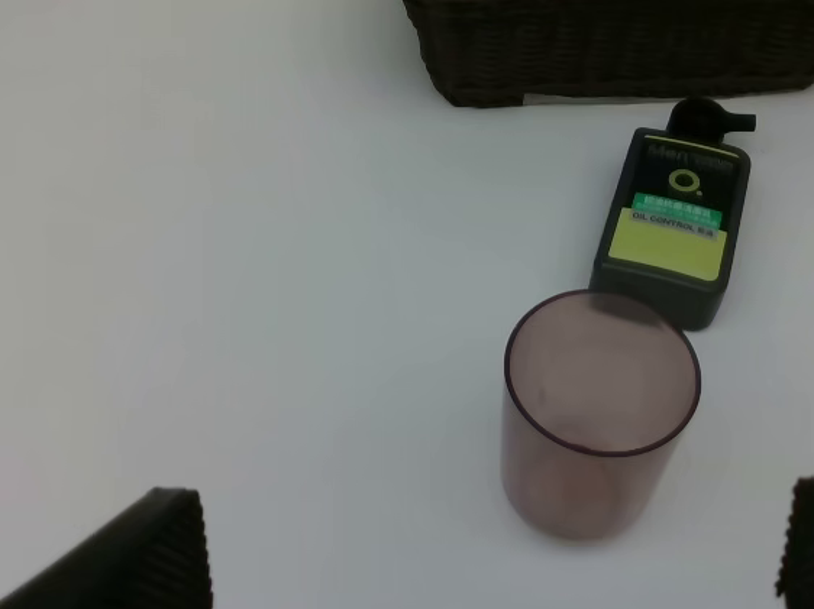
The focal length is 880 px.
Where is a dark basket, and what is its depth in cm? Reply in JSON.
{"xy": [516, 20], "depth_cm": 47.4}
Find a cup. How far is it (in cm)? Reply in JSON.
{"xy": [603, 375], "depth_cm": 36.1}
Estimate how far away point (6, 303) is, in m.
0.445
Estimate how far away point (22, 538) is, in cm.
37.4
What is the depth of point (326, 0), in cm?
59.4
